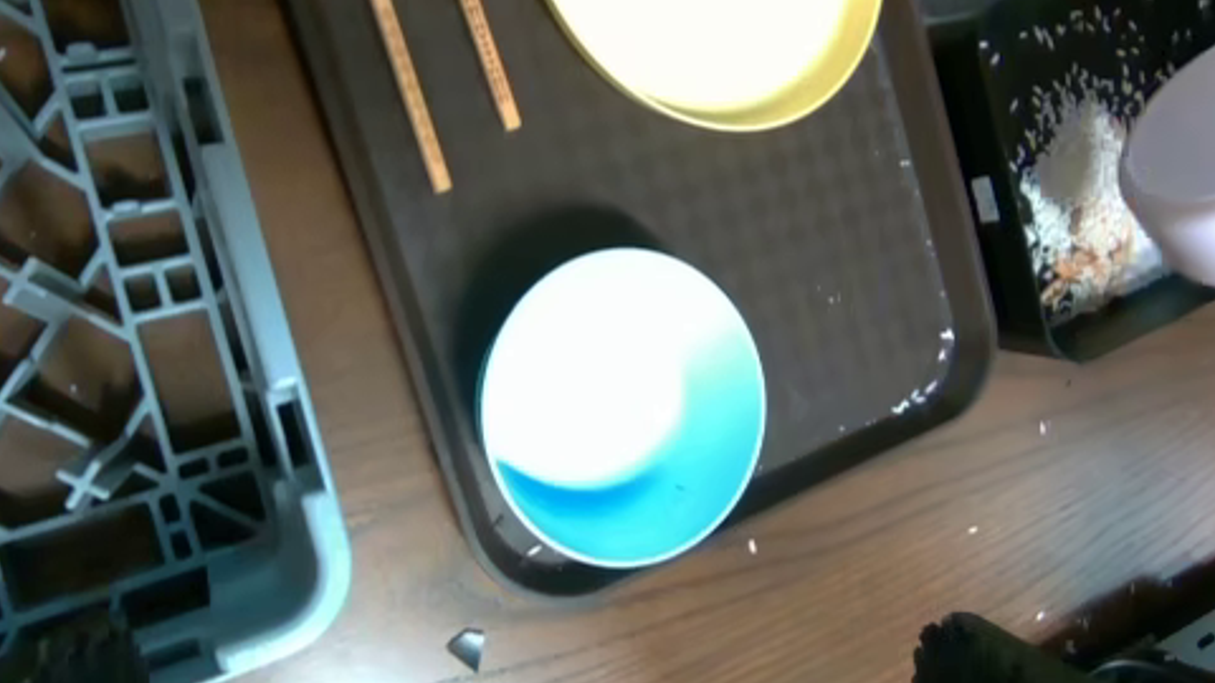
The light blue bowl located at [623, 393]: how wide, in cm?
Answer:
Width-wise, the light blue bowl located at [623, 393] comes in at 11 centimeters.
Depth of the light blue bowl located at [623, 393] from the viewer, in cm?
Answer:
The light blue bowl located at [623, 393] is at a depth of 36 centimeters.
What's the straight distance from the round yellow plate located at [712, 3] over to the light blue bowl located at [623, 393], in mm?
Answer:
distance from the round yellow plate located at [712, 3] to the light blue bowl located at [623, 393] is roughly 186 millimeters
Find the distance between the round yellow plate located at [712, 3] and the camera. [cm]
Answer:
The camera sees the round yellow plate located at [712, 3] at a depth of 38 centimeters.
